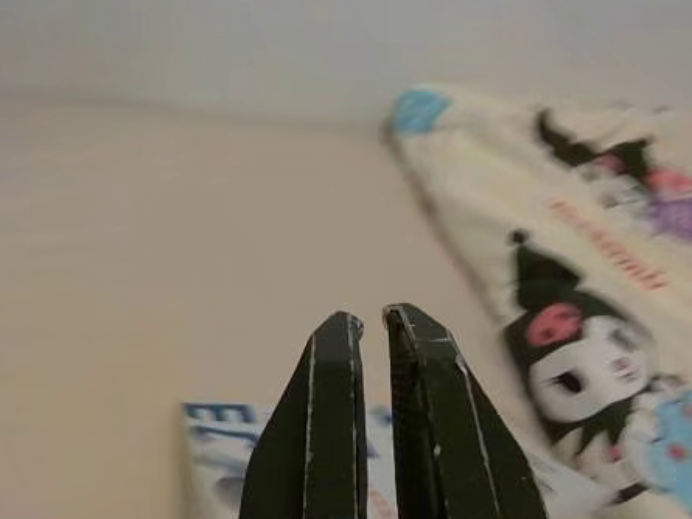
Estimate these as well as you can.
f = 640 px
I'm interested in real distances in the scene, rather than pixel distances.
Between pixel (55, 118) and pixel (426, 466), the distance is 777 mm.
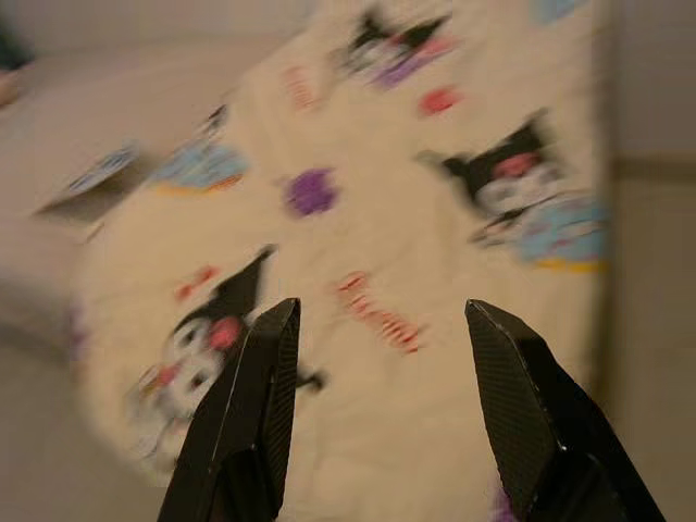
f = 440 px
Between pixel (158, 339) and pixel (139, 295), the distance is 74 mm.
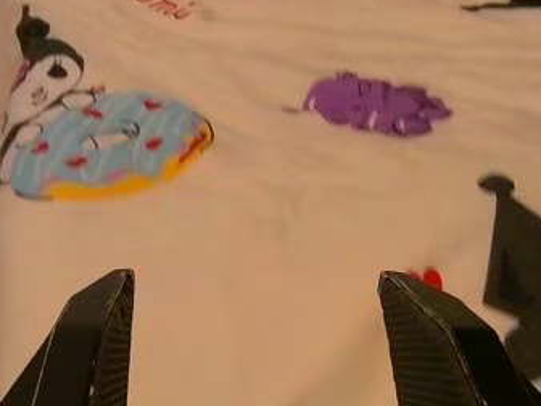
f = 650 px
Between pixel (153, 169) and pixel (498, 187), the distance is 207 mm.
